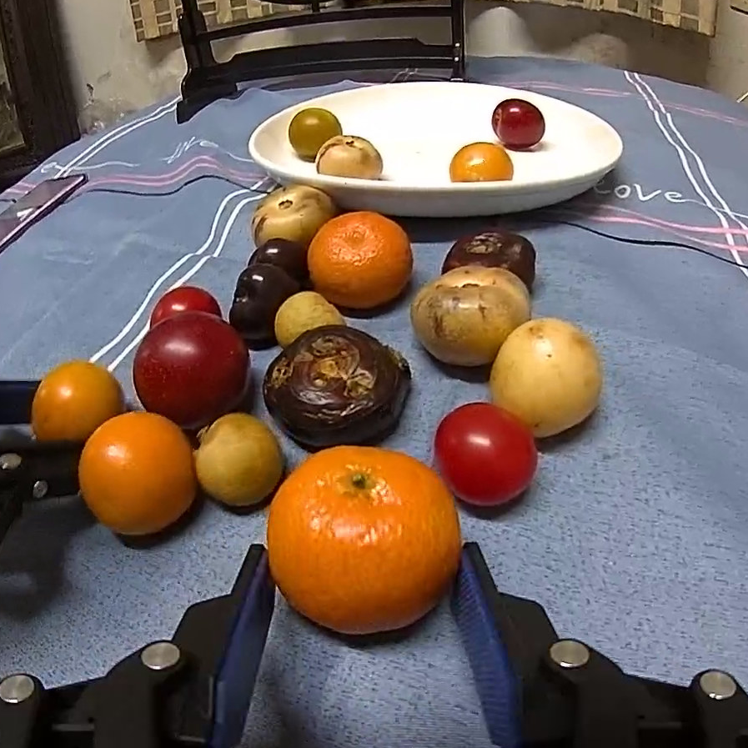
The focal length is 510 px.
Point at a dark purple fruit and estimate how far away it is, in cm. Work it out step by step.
Position in the image: (334, 385)
Edges: (279, 354), (394, 427)
Span in pixels = √((394 - 279)² + (427 - 354)²) = 136 px
Physical span ≈ 4.4 cm
Distance = focal length × physical span / span in pixels = 510 × 4.4 / 136 = 16.5 cm
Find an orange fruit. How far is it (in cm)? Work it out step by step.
Position in the image: (363, 524)
Edges: (267, 540), (460, 540)
Span in pixels = 460 - 267 = 193 px
Physical span ≈ 4.2 cm
Distance = focal length × physical span / span in pixels = 510 × 4.2 / 193 = 11.1 cm
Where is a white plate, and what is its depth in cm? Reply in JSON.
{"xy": [418, 126], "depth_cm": 36.5}
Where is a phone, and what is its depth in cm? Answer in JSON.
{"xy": [6, 228], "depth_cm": 35.5}
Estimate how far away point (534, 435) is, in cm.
15.5
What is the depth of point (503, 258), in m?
0.203
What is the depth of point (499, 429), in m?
0.137
